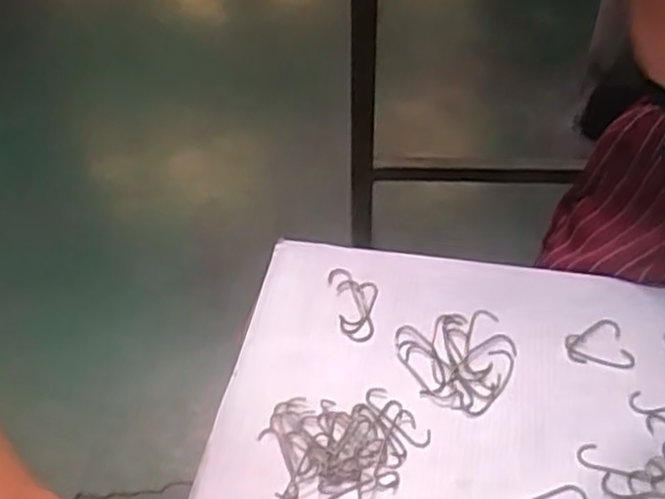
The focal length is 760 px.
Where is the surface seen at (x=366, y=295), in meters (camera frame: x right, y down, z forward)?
(0.020, 0.028, 0.449)

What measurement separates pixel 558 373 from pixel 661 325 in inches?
2.75

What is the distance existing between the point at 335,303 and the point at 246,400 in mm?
84

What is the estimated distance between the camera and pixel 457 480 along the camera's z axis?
0.366 m

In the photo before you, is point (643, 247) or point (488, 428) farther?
point (643, 247)

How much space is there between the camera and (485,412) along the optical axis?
1.280 ft

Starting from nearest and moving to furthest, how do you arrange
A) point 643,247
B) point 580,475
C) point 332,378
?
point 580,475 < point 332,378 < point 643,247

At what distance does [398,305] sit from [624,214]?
0.150 meters

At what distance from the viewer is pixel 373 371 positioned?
1.335 feet

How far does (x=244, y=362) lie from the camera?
0.417 metres

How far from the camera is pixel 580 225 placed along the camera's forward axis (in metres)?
0.486

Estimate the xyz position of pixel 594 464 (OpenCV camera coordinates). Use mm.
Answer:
(130, 107, 368)

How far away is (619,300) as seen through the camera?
0.439 meters

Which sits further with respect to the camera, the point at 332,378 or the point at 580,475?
the point at 332,378

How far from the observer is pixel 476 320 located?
0.432m

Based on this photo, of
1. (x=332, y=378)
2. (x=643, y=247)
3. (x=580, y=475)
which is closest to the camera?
(x=580, y=475)

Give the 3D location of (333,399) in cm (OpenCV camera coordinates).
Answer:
(0.1, 7.9, 39.2)

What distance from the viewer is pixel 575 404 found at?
1.295ft

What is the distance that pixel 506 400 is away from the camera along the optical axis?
15.61 inches

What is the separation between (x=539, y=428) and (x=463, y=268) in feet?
0.376

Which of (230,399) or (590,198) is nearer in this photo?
(230,399)

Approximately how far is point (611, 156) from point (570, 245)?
6.1 centimetres

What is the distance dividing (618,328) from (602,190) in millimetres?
97
